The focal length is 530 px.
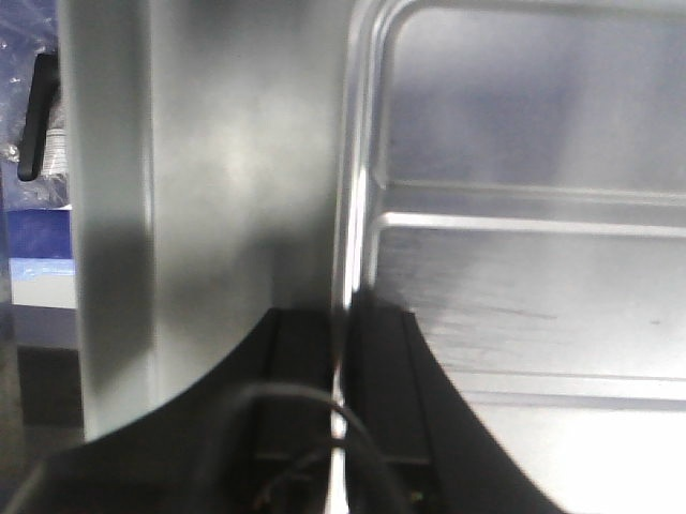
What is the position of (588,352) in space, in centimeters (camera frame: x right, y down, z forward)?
(6.6, 3.0, 13.6)

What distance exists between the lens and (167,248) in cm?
13.1

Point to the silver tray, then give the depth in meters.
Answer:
(513, 278), 0.130 meters

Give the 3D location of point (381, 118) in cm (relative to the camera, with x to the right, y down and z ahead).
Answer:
(1.1, -2.5, 11.7)

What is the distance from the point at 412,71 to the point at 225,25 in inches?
1.66

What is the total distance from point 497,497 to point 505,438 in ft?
0.285

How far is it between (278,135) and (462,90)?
0.140ft

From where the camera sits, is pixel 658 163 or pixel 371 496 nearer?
pixel 371 496

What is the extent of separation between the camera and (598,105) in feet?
0.391

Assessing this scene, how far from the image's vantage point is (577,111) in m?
0.120

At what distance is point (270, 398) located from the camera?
0.083 m

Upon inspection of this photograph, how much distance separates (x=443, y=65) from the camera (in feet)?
0.382

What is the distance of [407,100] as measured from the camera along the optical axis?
0.388 ft

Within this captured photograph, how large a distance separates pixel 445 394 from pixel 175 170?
8.0 cm

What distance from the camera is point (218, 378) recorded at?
8.4 cm

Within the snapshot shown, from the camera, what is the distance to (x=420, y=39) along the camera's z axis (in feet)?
0.378

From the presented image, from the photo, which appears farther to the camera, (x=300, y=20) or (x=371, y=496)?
(x=300, y=20)

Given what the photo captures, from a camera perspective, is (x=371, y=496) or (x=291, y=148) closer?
(x=371, y=496)
